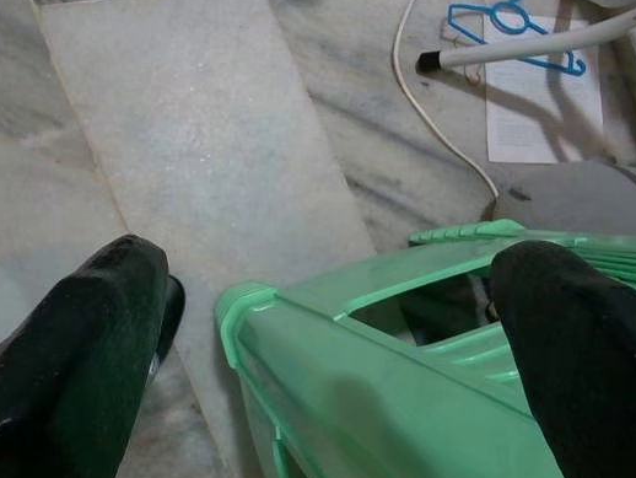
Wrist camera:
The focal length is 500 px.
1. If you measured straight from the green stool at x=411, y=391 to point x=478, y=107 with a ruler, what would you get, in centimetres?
63.1 centimetres
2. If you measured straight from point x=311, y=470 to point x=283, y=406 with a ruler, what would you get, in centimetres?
5.3 centimetres
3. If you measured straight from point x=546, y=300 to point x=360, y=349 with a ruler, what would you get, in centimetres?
19.0 centimetres
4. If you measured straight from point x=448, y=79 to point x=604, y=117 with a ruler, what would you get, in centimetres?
27.3 centimetres
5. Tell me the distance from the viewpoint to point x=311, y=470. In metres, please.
0.259 metres
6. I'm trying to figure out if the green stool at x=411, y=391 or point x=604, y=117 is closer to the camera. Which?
The green stool at x=411, y=391
